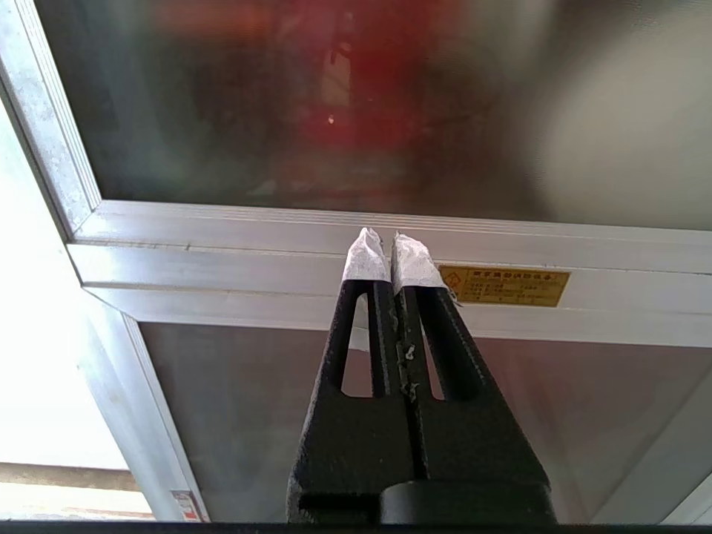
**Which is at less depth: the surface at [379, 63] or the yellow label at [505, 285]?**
The surface at [379, 63]

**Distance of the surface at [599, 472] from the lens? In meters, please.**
Roughly 0.508 m

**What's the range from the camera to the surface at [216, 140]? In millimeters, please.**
Roughly 291 mm

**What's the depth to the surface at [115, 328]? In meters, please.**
Roughly 0.375 m

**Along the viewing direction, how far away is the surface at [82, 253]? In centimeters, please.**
Roughly 32.6 cm

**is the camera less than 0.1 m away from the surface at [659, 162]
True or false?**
False

